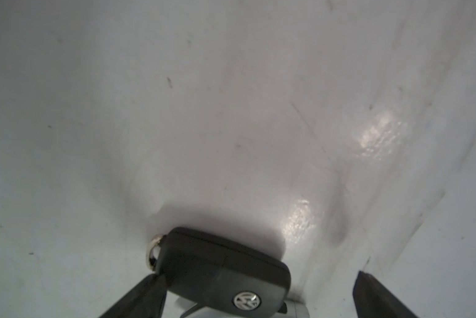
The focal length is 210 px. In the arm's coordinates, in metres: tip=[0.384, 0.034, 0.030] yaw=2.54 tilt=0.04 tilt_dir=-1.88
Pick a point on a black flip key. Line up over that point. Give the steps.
Black flip key: pixel (219, 273)
Where the gripper would land: (263, 284)
Offset right in the picture ≈ -0.019 m
Offset up in the picture ≈ 0.005 m
Picture right, in the arm's axes = (cos(yaw), sin(yaw)) = (cos(2.54), sin(2.54)) = (-0.824, 0.566)
Picture up, in the arm's axes = (-sin(yaw), cos(yaw)) = (-0.566, -0.824)
Move = offset right × picture right + offset up × picture up = -0.019 × (-0.824, 0.566) + 0.005 × (-0.566, -0.824) = (0.013, -0.015) m
Goal = tip + move = (0.384, 0.034) + (0.013, -0.015) = (0.397, 0.019) m
Distance to move = √(0.013² + (-0.015)²) = 0.01985 m
Lined up already (within 0.02 m)? 0.01985 < 0.02, so yes
